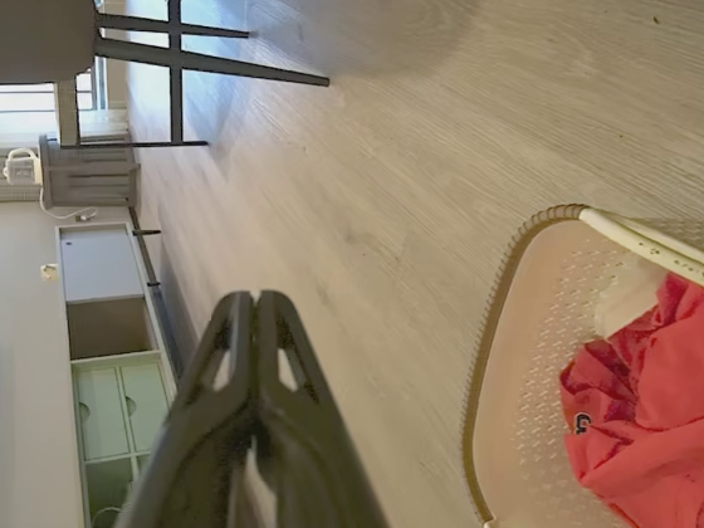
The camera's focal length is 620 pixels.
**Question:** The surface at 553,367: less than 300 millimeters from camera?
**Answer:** No.

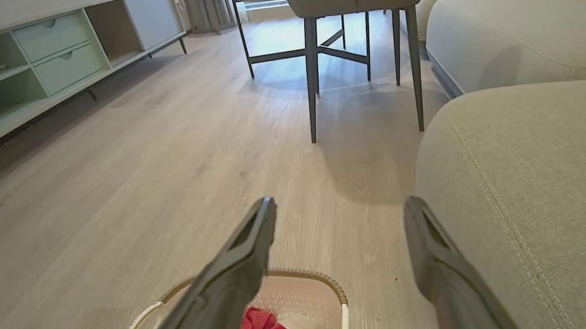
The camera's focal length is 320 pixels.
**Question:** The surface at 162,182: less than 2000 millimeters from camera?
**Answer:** Yes.

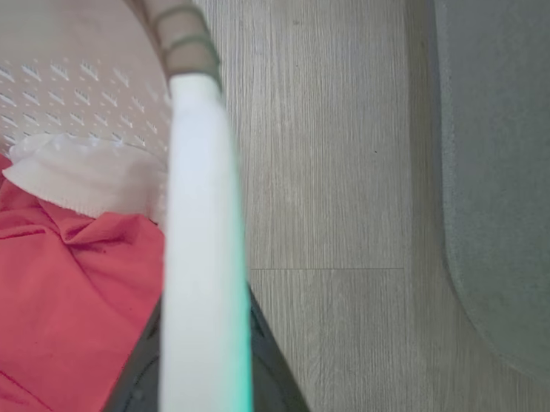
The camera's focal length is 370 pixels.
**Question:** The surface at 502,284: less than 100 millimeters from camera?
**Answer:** No.

